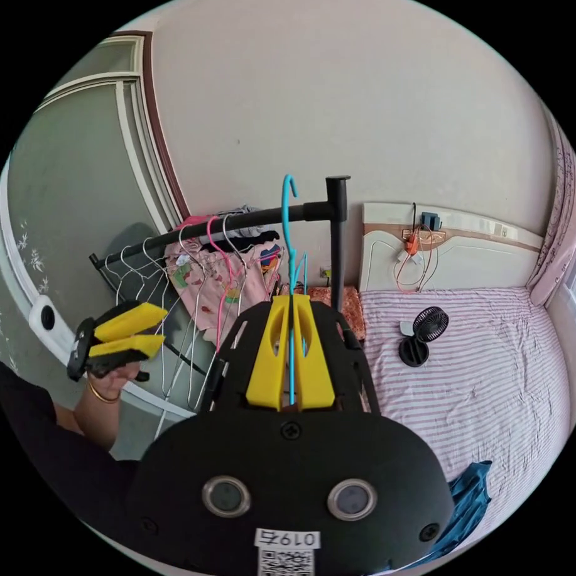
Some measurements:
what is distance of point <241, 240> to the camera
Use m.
In this image, the depth of point <241, 240> is roughly 0.822 m.

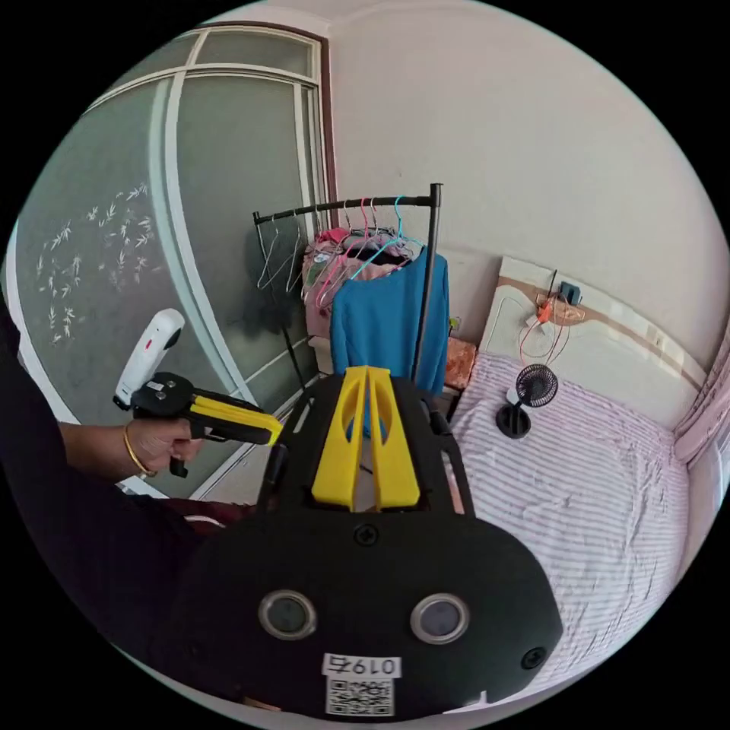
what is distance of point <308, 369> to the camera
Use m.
In this image, the depth of point <308, 369> is roughly 1.765 m.

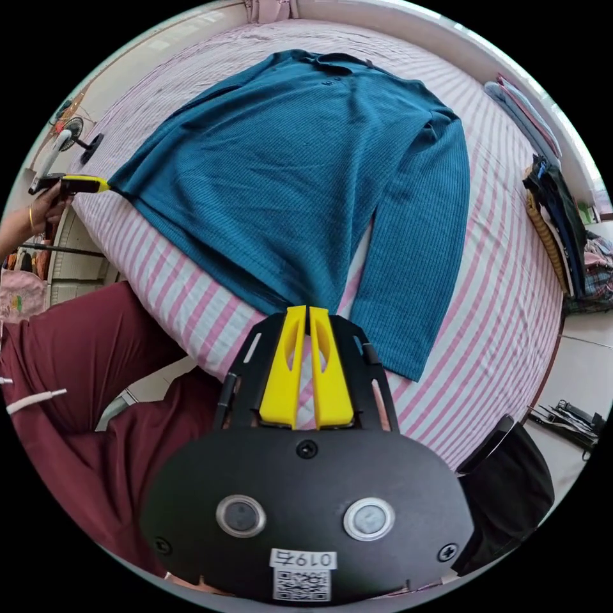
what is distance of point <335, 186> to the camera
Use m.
In this image, the depth of point <335, 186> is roughly 0.183 m.

